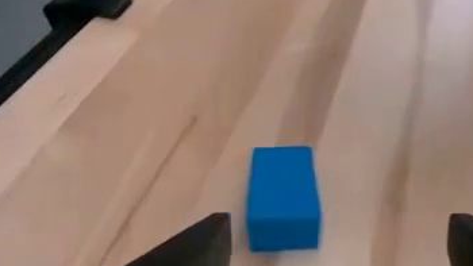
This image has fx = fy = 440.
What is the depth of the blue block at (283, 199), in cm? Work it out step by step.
Real size ≈ 2.9 cm
Edge pixels: (247, 199), (318, 199)
Apparent size = 318 − 247 = 71 px
Depth = focal length × real size ÷ apparent size = 440 × 2.9 ÷ 71 = 18.0 cm
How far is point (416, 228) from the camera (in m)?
0.194
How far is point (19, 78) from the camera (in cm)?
26.4
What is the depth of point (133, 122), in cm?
23.9
